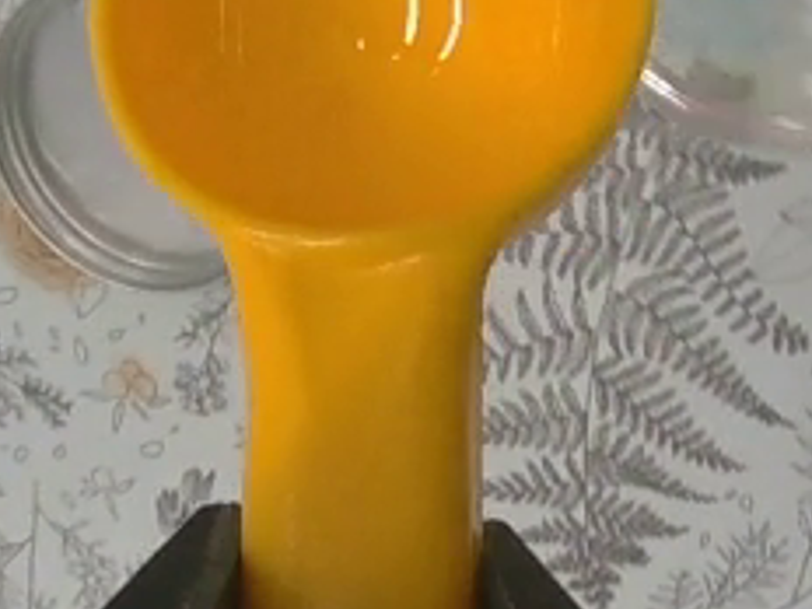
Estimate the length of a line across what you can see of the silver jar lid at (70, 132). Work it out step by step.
Actual span: about 8.0 cm
Edges: (15, 19), (147, 289)
Span in the image = sqrt((147 - 15)^2 + (289 - 19)^2) = 301 px
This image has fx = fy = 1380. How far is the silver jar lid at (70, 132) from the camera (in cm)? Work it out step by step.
Distance from the camera = focal length * actual span / span in the image = 1380 * 8.0 / 301 = 36.7 cm
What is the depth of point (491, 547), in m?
0.131
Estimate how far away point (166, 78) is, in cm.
14.7
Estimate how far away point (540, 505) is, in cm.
37.8
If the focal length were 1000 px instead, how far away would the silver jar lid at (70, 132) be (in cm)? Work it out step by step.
Distance from the camera = focal length * actual span / span in the image = 1000 * 8.0 / 301 = 26.6 cm
